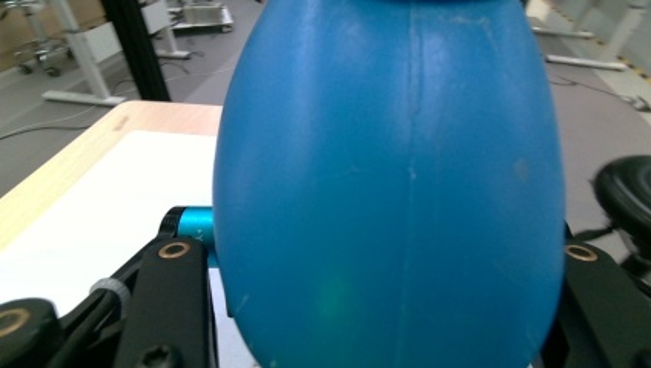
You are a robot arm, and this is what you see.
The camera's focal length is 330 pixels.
the surface at (315, 255)/the surface at (598, 186) closer to camera: The surface at (315, 255)
spatial distance the surface at (631, 98) to the surface at (39, 290): 338.1 cm
range to the surface at (49, 244): 31.8 cm
sensor-to-surface at (171, 88) distance: 194.8 cm
the surface at (631, 98) compared to the surface at (34, 92), nearer: The surface at (34, 92)
